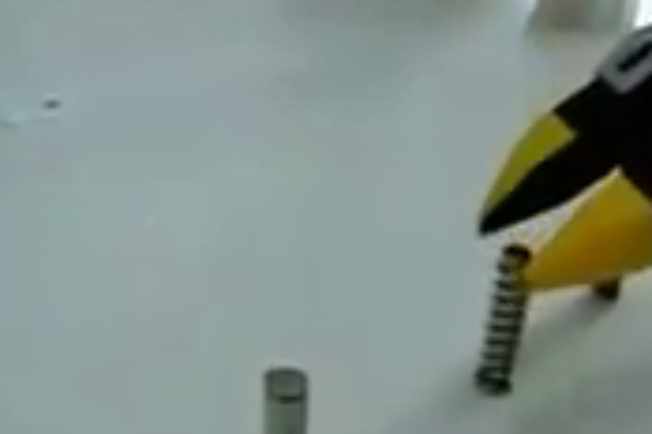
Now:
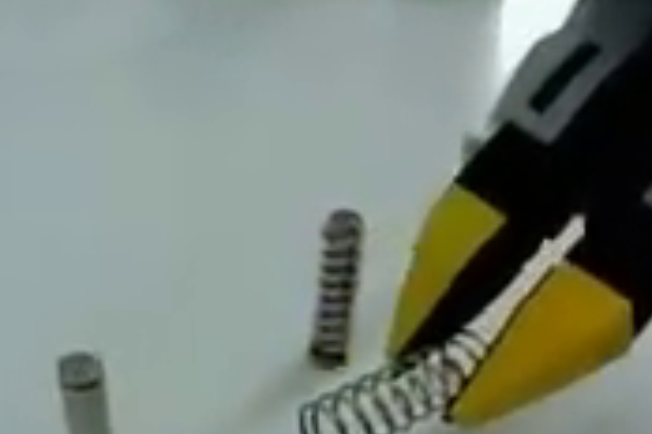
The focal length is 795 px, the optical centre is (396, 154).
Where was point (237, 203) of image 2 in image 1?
[394, 238]
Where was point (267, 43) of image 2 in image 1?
[409, 84]
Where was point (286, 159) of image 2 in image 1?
[437, 196]
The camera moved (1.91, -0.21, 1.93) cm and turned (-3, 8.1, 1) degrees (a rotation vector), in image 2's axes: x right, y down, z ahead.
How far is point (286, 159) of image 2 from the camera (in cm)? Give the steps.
In image 1: (437, 196)
Lens distortion: small
With the camera's turn undone = (437, 196) rotated by (3, -8.1, -1) degrees = (325, 155)
Disparity in x = 325 − 286 = 39 px
Pixels from centre = 325 − 396 = -71 px
Depth = (focal length × move right − pixels from centre × move ahead) / disparity = (795 × 1.91 − (-71) × 1.93) / 39 = (1518.45 − (-137.03)) / 39 = 1655.48 / 39 = 42.4 cm
